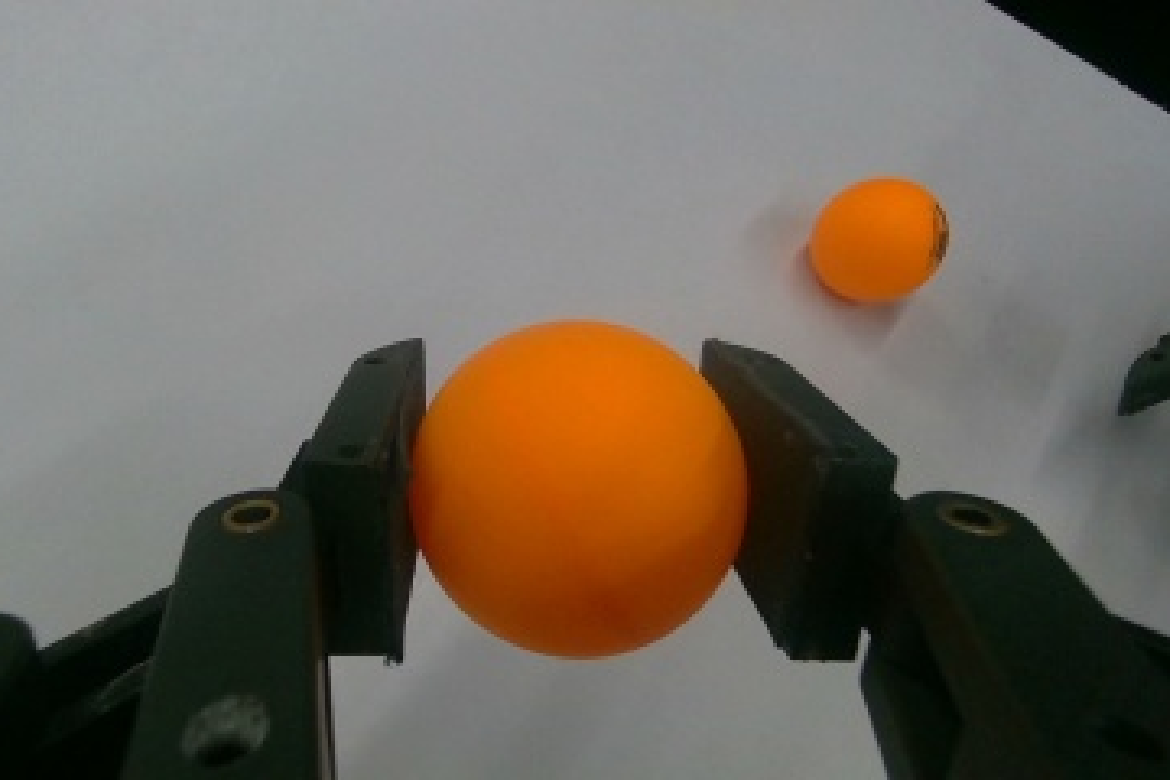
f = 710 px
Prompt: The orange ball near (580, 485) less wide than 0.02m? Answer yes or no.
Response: no

